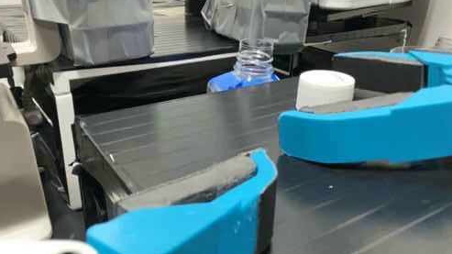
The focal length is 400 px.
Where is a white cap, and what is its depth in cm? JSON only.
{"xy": [321, 88], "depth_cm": 27.0}
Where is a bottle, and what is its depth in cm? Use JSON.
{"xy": [252, 70], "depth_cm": 37.2}
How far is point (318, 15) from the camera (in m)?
0.538
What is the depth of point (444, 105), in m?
0.184
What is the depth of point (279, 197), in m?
0.188
